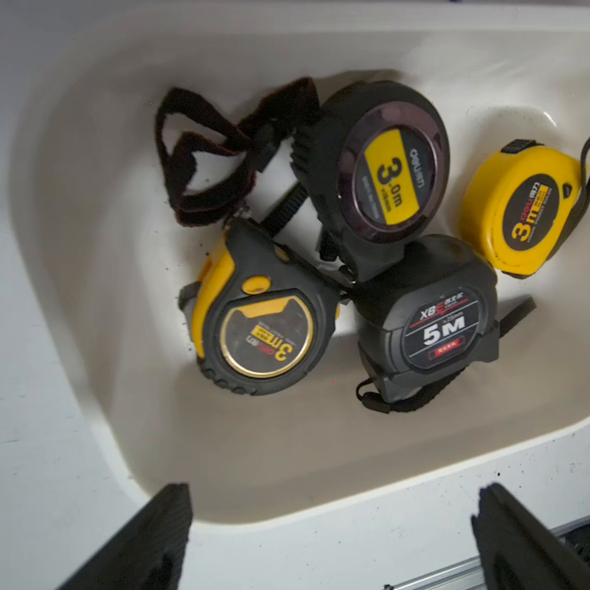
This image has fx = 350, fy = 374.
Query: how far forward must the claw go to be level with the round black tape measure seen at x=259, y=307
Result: 6.3 cm.
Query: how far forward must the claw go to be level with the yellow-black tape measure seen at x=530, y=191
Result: 10.4 cm.
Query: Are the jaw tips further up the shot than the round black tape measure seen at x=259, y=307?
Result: Nope.
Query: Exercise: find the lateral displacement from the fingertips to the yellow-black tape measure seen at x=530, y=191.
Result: Right by 9.1 cm.
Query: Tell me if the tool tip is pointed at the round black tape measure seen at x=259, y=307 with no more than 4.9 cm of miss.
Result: Yep.
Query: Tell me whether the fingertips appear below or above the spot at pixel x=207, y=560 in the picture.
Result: Above.
